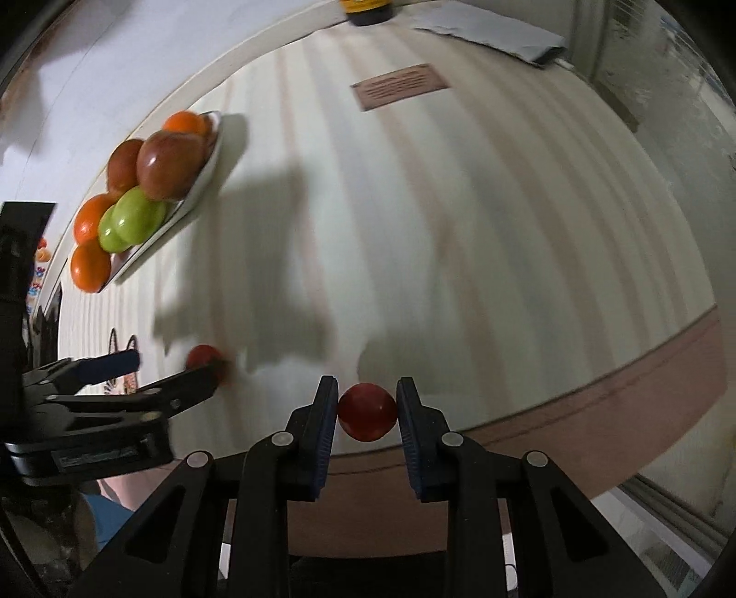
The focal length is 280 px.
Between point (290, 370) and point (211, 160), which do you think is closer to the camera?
point (290, 370)

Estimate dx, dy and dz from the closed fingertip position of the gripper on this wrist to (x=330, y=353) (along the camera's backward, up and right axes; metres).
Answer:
(-0.026, 0.014, -0.021)

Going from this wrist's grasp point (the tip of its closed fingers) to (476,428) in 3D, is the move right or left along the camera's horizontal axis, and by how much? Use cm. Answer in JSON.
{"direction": "right", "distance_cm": 5.4}

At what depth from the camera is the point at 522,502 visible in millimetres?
51

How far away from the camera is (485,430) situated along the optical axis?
0.125m

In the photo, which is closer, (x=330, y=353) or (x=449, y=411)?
(x=449, y=411)

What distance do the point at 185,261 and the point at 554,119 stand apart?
0.318m

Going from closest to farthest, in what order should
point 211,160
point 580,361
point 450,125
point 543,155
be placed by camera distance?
point 580,361 < point 543,155 < point 450,125 < point 211,160

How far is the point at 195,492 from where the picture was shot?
0.047m

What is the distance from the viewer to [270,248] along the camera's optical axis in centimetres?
18.0

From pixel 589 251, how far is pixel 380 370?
0.138 metres

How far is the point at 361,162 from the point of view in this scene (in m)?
0.172

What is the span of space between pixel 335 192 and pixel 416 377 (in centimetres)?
12.5

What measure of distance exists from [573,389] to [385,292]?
11.6cm

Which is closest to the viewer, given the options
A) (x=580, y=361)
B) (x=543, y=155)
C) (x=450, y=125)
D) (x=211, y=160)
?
(x=580, y=361)

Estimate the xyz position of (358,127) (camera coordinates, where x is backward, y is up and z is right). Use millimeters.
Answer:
(-179, 138, -5)

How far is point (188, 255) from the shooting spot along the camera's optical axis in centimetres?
20.8

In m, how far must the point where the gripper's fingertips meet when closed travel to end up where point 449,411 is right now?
0.043

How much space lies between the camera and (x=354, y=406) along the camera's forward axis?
0.115 meters

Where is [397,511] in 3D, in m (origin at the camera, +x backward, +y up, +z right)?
(-0.129, -0.110, 0.018)

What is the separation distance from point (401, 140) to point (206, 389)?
0.194 metres

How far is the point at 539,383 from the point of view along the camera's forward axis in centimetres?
12.2

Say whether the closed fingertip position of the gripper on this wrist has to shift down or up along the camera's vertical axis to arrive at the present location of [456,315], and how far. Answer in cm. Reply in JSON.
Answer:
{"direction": "up", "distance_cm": 3.5}

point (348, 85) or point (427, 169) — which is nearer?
point (427, 169)

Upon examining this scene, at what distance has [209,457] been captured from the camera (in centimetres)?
6.1

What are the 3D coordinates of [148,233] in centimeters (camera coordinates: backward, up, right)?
(-20.1, 7.4, -20.2)

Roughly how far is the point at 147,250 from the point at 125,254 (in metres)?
0.052
